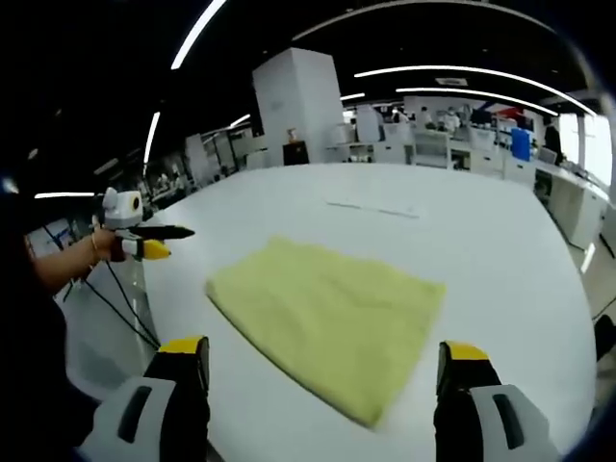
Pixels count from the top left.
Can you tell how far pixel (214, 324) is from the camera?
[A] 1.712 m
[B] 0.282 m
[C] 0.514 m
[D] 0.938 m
B
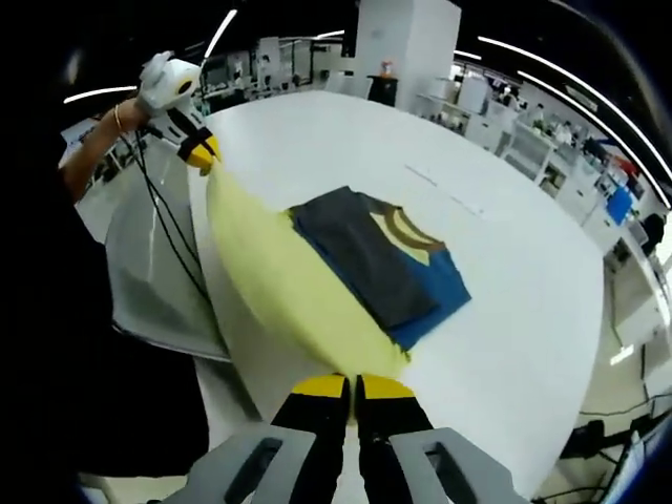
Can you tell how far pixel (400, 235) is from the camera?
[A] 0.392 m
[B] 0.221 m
A
